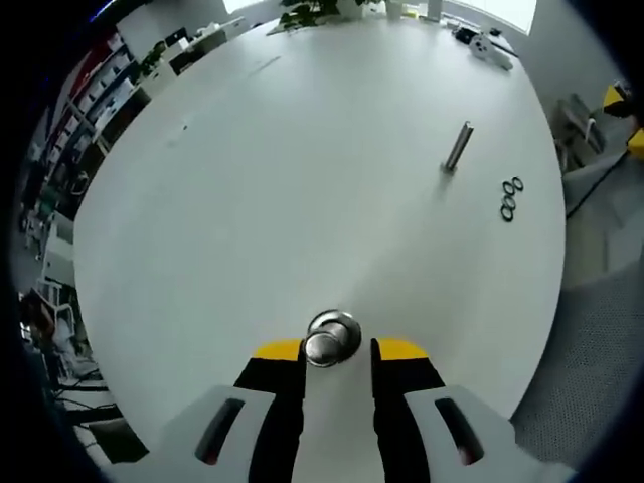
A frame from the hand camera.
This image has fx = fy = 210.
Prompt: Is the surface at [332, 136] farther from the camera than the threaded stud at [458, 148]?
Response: Yes

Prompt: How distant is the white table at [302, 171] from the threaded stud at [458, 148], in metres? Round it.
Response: I get 0.15 m.

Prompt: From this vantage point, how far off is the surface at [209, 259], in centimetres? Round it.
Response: The depth is 18 cm.

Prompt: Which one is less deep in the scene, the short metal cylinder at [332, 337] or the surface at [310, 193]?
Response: Pretty sure it's the short metal cylinder at [332, 337].

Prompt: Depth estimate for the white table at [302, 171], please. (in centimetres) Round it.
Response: About 20 cm from the camera.

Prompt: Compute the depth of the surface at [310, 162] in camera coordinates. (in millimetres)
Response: It's 201 mm away.

